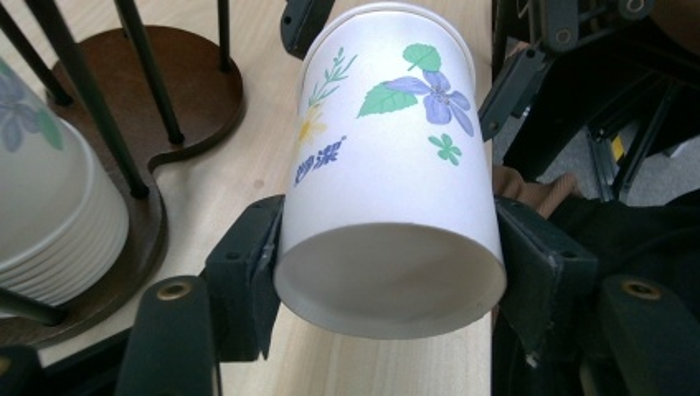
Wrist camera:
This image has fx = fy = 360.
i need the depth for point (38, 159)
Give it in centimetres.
The camera is 10.8 cm from point (38, 159).
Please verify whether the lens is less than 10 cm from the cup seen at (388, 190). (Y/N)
Y.
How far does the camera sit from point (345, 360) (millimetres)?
It's 174 mm away.
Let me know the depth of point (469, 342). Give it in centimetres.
It's roughly 19.2 cm from the lens.
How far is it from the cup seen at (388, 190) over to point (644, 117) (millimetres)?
Estimated: 1475 mm.
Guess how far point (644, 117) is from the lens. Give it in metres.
Roughly 1.153 m from the viewpoint.
